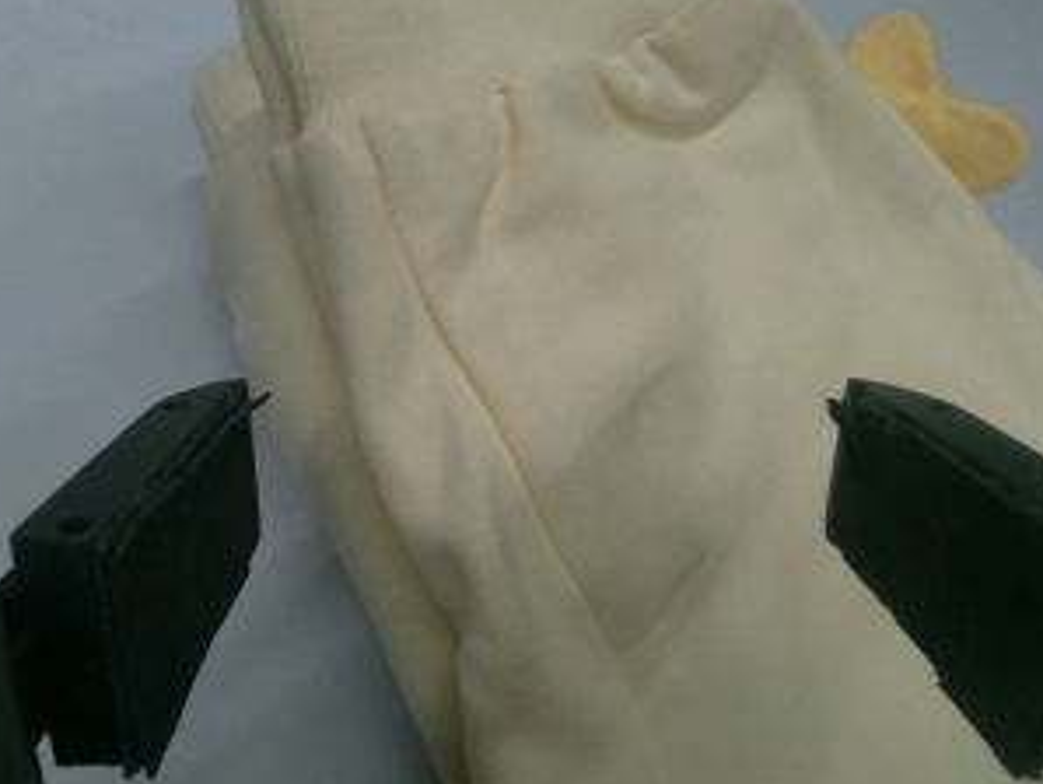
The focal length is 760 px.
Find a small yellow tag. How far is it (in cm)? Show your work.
Pixel: (974, 134)
Edge pixels: (871, 25), (1012, 176)
Apparent size = sqrt((1012 - 871)^2 + (176 - 25)^2) = 207 px
Physical size ≈ 4.5 cm
Depth = focal length * physical size / apparent size = 760 * 4.5 / 207 = 16.5 cm
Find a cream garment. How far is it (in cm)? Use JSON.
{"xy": [593, 225], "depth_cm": 12.2}
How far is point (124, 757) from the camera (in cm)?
6.5
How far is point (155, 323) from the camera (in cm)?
15.5
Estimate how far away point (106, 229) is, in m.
0.163
